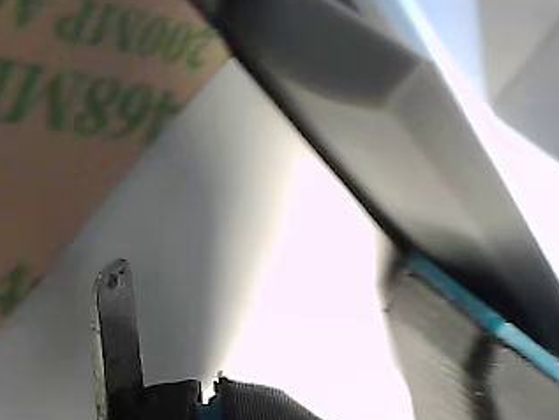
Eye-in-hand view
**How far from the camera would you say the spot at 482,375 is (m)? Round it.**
0.13 meters

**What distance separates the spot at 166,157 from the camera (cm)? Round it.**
11 centimeters

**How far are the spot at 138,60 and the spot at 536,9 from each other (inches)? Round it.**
9 inches

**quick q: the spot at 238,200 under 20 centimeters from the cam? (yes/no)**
yes

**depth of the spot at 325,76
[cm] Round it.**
11 centimeters

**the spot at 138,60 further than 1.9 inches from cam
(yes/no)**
yes

